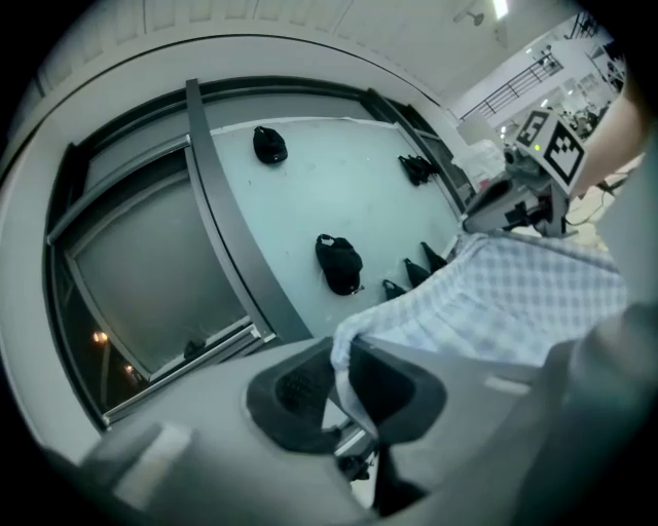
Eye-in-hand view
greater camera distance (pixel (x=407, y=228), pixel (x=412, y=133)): Pixel (x=412, y=133).
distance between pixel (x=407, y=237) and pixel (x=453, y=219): 79.9 cm.
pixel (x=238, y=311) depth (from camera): 58.2 cm.
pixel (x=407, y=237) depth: 82.5 cm.
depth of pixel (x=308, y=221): 59.9 cm.
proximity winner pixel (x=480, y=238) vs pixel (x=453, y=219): Pixel (x=480, y=238).
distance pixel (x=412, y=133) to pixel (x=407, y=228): 112.8 cm.
